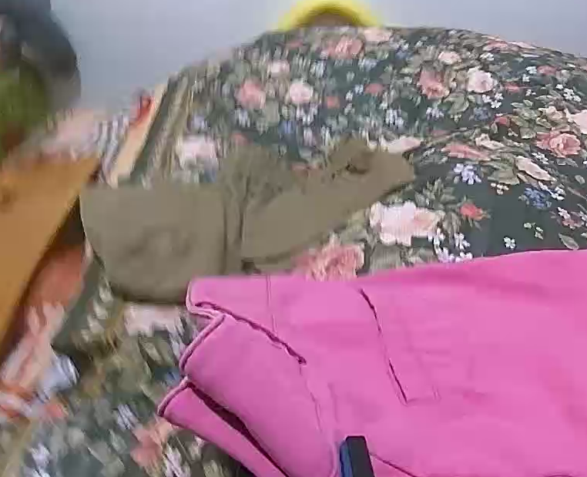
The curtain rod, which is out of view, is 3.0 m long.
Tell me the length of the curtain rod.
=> The curtain rod is 3.0 m long.
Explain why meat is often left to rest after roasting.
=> Resting lets the juices settle back through the meat, so less runs out when it is carved.
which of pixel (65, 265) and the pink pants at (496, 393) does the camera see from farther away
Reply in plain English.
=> Farther: pixel (65, 265)
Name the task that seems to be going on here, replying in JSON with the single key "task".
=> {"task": "handling or folding clothes"}
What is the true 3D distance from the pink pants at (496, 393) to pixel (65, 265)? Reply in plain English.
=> Best guess: 0.553 meters.
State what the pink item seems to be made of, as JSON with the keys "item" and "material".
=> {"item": "pink item", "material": "fabric"}
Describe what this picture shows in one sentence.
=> A pink garment and an olive-green cloth item lie on a dark floral-patterned fabric, with a brown flat object at the left and a blurry yellow object at the top.
